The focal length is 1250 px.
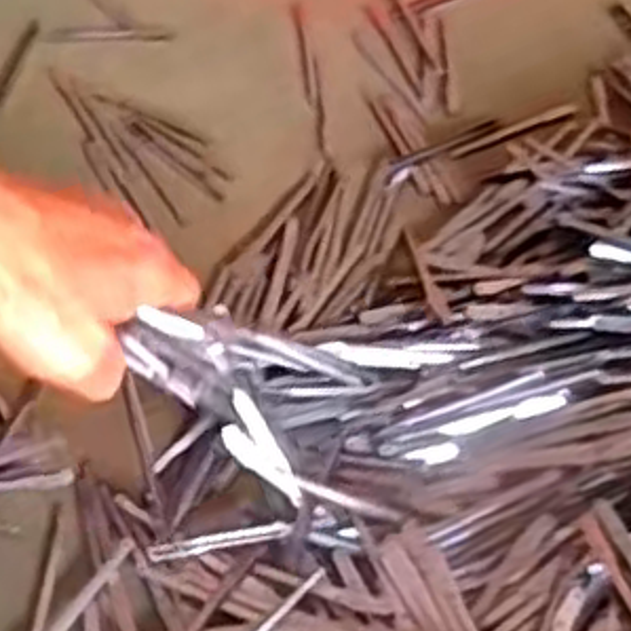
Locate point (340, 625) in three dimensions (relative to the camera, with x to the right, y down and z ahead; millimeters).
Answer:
(8, 104, 438)

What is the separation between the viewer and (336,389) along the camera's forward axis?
482 mm

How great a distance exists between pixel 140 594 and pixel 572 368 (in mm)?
180

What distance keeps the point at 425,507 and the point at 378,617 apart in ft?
0.140

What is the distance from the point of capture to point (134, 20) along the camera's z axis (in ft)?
2.039

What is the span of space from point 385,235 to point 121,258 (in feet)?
0.557

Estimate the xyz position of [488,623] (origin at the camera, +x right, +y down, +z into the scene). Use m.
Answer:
(0.056, 0.102, 0.435)

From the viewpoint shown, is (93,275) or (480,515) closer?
(93,275)

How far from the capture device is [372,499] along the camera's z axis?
18.16 inches

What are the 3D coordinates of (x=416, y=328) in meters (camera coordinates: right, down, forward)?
(0.040, 0.005, 0.507)

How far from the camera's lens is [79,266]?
1.303ft

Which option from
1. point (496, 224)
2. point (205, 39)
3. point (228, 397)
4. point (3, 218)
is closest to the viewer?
point (3, 218)

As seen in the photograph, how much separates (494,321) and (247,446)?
0.118m

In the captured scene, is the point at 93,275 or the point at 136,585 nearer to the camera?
the point at 93,275

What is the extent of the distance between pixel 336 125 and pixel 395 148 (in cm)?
3.0

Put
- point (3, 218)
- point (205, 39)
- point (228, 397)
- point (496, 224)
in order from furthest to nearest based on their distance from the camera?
point (205, 39), point (496, 224), point (228, 397), point (3, 218)

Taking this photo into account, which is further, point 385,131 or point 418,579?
point 385,131

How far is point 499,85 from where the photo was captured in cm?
60.7

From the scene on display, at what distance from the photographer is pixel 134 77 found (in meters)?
0.599

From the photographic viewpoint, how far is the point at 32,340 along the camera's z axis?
0.380 metres

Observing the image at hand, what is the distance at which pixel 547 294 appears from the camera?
50.0 cm

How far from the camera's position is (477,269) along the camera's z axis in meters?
0.536

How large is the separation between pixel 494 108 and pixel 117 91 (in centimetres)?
18.1
